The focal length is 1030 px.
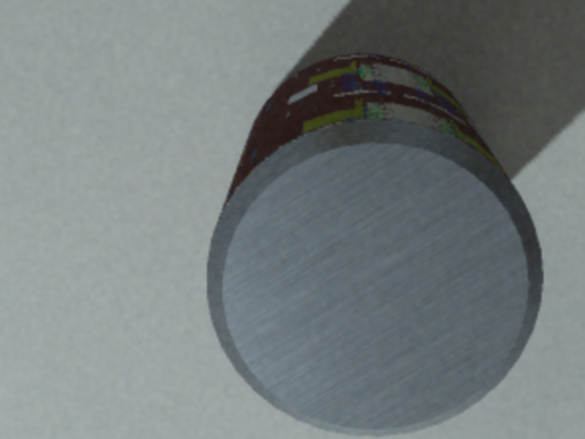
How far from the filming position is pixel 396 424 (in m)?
0.23

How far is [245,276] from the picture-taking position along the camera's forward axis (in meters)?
0.22

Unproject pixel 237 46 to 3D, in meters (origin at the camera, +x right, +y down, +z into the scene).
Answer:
(-0.017, -0.053, 0.317)

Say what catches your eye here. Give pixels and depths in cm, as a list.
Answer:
- can (371, 252): 21.8 cm

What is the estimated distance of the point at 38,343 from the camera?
347 mm

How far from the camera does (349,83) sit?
0.26 m

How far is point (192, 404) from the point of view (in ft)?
1.16

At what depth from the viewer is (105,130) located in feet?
1.07

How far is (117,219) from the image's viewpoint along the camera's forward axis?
334 mm

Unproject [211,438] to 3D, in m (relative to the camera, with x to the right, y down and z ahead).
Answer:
(-0.028, 0.075, 0.356)

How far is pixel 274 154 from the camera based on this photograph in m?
0.22
